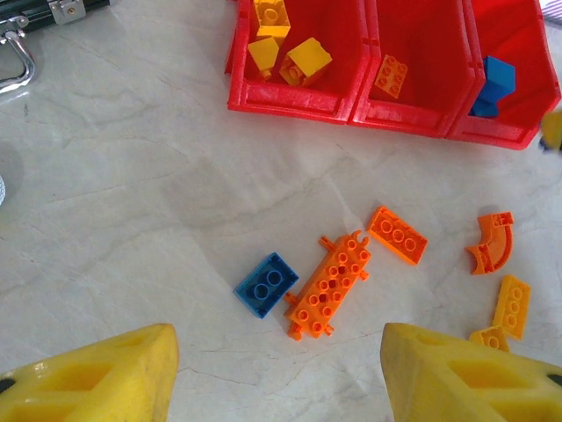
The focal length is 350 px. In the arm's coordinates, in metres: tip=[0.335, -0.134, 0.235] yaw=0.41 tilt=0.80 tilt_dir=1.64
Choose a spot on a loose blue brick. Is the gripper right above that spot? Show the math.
Loose blue brick: at (266, 284)
Where the gripper would land: (194, 323)
Error right in the image ~ 0.057 m
Error up in the image ~ 0.032 m
Image right, in the arm's axes = (cos(yaw), sin(yaw)) = (cos(0.41), sin(0.41)) = (0.917, 0.399)
Image up, in the arm's axes = (-sin(yaw), cos(yaw)) = (-0.399, 0.917)
Move = error right * image right + error up * image up = 0.057 * (0.917, 0.399) + 0.032 * (-0.399, 0.917) = (0.040, 0.052) m
New position = tip + move = (0.335, -0.134) + (0.040, 0.052) = (0.375, -0.082) m
Length of the move = sqrt(0.040**2 + 0.052**2) = 0.066 m
Lined up (within 0.02 m)? 0.066 >= 0.02, so no
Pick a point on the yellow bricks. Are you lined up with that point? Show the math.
Yellow bricks: at (294, 57)
Where the gripper would land: (194, 323)
Error right in the image ~ 0.077 m
Error up in the image ~ 0.247 m
Image right, in the arm's axes = (cos(yaw), sin(yaw)) = (cos(0.41), sin(0.41)) = (0.917, 0.399)
Image up, in the arm's axes = (-sin(yaw), cos(yaw)) = (-0.399, 0.917)
Move = error right * image right + error up * image up = 0.077 * (0.917, 0.399) + 0.247 * (-0.399, 0.917) = (-0.028, 0.257) m
New position = tip + move = (0.335, -0.134) + (-0.028, 0.257) = (0.307, 0.123) m
Length of the move = sqrt((-0.028)**2 + 0.257**2) = 0.259 m
Lined up (within 0.02 m)? 0.259 >= 0.02, so no
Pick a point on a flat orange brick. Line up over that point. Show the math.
Flat orange brick: at (397, 235)
Where the gripper would land: (194, 323)
Error right in the image ~ 0.200 m
Error up in the image ~ 0.084 m
Image right, in the arm's axes = (cos(yaw), sin(yaw)) = (cos(0.41), sin(0.41)) = (0.917, 0.399)
Image up, in the arm's axes = (-sin(yaw), cos(yaw)) = (-0.399, 0.917)
Move = error right * image right + error up * image up = 0.200 * (0.917, 0.399) + 0.084 * (-0.399, 0.917) = (0.150, 0.157) m
New position = tip + move = (0.335, -0.134) + (0.150, 0.157) = (0.485, 0.023) m
Length of the move = sqrt(0.150**2 + 0.157**2) = 0.217 m
Already lined up (within 0.02 m)? 0.217 >= 0.02, so no
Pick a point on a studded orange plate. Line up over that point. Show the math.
Studded orange plate: at (329, 284)
Where the gripper would land: (194, 323)
Error right in the image ~ 0.119 m
Error up in the image ~ 0.032 m
Image right, in the arm's axes = (cos(yaw), sin(yaw)) = (cos(0.41), sin(0.41)) = (0.917, 0.399)
Image up, in the arm's axes = (-sin(yaw), cos(yaw)) = (-0.399, 0.917)
Move = error right * image right + error up * image up = 0.119 * (0.917, 0.399) + 0.032 * (-0.399, 0.917) = (0.096, 0.077) m
New position = tip + move = (0.335, -0.134) + (0.096, 0.077) = (0.431, -0.057) m
Length of the move = sqrt(0.096**2 + 0.077**2) = 0.123 m
Already lined up (within 0.02 m)? 0.123 >= 0.02, so no
